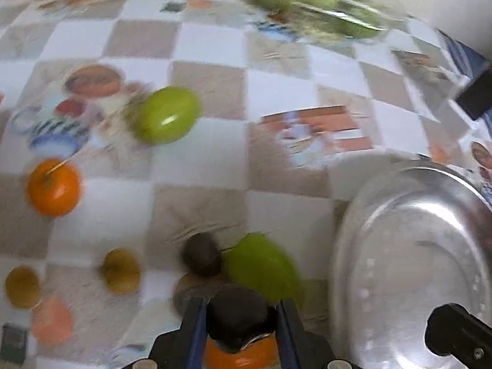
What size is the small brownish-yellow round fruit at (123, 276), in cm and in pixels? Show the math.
Real size ≈ 2.7 cm
Edge pixels: (111, 250), (131, 293)
Size in pixels = √((131 - 111)² + (293 - 250)²) = 47 px
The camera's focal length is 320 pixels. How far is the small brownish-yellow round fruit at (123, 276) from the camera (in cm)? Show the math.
Depth = focal length × real size / size in pixels = 320 × 2.7 / 47 = 18.4 cm
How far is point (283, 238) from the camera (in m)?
0.22
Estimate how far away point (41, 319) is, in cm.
16.7
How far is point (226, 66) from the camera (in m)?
0.27
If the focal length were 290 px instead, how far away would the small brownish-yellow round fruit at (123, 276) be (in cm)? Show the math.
Depth = focal length × real size / size in pixels = 290 × 2.7 / 47 = 16.7 cm
